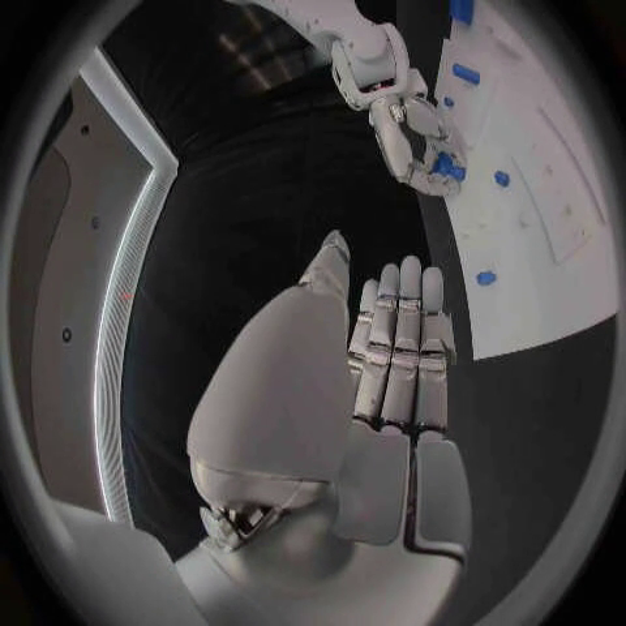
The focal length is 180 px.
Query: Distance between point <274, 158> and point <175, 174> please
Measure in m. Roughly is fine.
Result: 1.01m
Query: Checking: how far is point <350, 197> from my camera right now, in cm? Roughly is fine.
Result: 76cm
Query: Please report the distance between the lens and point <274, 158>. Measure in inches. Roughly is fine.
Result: 36in
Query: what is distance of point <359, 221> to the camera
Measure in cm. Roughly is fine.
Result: 72cm
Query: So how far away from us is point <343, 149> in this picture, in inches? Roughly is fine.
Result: 34in
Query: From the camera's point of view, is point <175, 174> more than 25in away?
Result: yes
